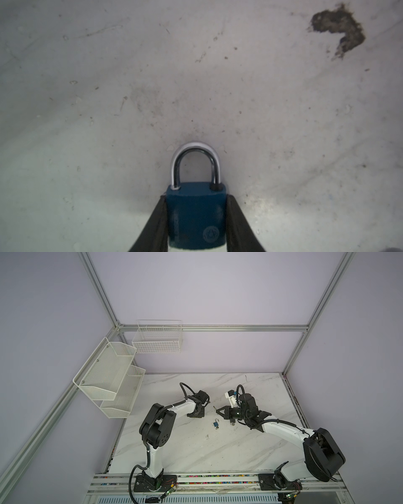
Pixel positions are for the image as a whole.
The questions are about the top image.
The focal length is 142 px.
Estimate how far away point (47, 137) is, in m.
0.100
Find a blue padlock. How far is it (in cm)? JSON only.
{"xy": [196, 215], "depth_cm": 7.9}
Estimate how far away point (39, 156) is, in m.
0.102
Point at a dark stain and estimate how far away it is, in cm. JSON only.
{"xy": [340, 28], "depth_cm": 8.2}
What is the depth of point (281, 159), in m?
0.093
